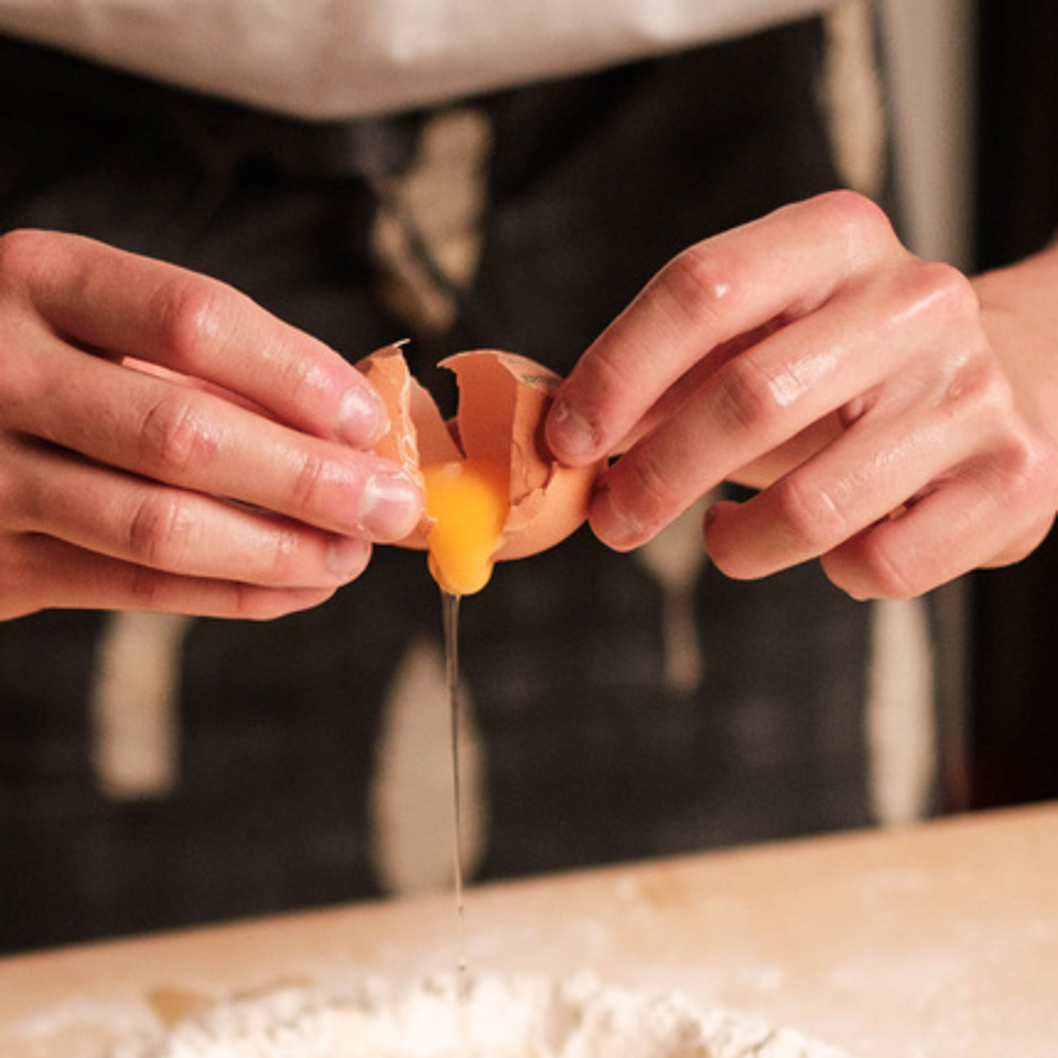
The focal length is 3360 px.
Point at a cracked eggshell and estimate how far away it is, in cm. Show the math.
Location: (484, 438)
Edges: (379, 349), (583, 524)
Apparent size = √((583 − 379)² + (524 − 349)²) = 269 px
Actual size ≈ 6.2 cm
Depth = focal length × actual size ÷ apparent size = 3360 × 6.2 ÷ 269 = 77.4 cm
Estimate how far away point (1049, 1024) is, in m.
0.891
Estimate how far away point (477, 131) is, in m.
1.025
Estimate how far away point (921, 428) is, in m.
0.787
